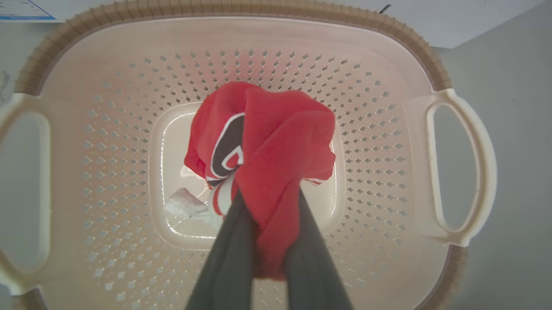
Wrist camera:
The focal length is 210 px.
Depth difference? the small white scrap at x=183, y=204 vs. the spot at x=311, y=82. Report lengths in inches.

1.8

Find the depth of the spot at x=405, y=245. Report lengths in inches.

7.6

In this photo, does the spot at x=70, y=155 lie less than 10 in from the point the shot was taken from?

Yes

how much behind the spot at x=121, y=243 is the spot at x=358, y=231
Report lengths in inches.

2.3

